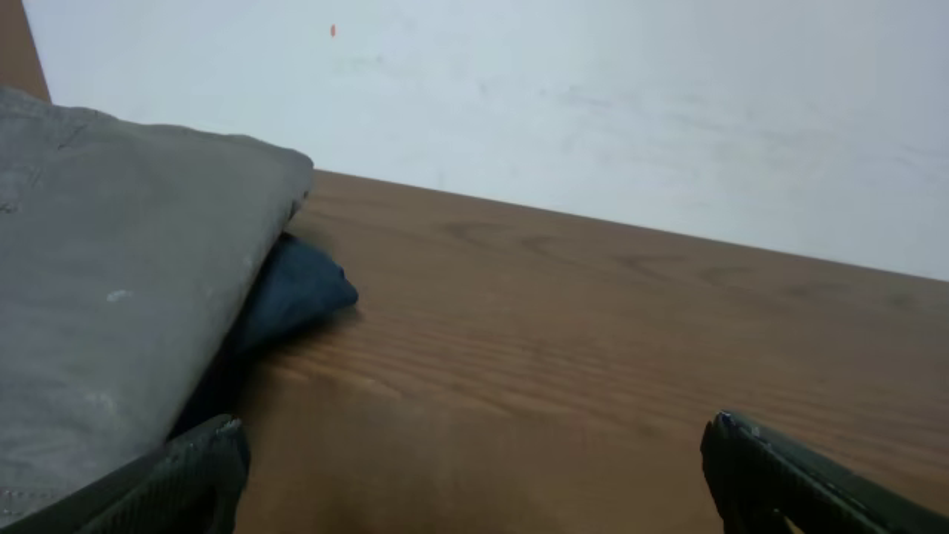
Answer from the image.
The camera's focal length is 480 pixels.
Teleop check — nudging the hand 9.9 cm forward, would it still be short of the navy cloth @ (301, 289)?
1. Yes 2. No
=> 1
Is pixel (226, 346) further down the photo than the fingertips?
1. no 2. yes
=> 1
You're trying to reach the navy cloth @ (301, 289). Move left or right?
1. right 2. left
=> 2
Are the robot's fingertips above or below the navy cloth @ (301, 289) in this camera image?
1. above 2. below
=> 2
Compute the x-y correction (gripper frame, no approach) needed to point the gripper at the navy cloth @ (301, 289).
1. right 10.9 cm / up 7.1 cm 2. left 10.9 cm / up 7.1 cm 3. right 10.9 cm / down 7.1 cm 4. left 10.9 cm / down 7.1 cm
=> 4
